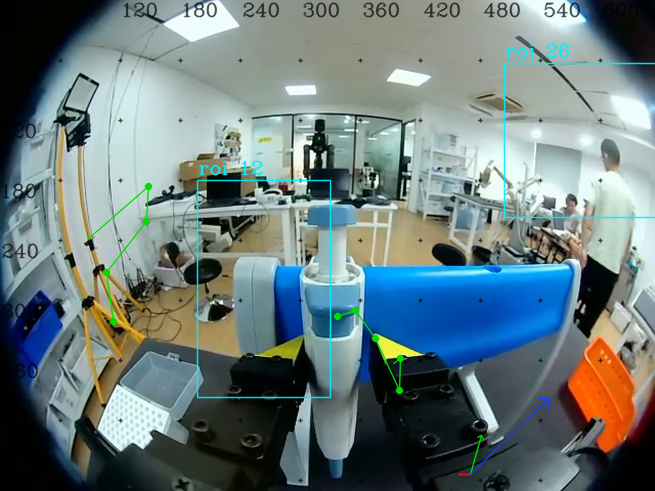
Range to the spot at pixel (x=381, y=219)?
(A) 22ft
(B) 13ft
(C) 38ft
(B)

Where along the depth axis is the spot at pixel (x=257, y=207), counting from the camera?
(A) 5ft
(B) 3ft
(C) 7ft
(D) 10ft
(A)

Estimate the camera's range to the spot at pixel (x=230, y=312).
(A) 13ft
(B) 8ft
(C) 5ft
(C)

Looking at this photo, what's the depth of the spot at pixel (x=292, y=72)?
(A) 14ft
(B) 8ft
(B)

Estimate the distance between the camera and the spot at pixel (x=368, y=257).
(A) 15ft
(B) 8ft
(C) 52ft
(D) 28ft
(B)

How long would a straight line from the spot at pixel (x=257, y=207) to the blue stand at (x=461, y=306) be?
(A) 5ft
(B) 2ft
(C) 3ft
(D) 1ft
(A)

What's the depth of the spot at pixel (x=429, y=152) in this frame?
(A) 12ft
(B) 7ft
(A)

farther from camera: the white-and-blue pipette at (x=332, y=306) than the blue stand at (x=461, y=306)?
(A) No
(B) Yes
(A)

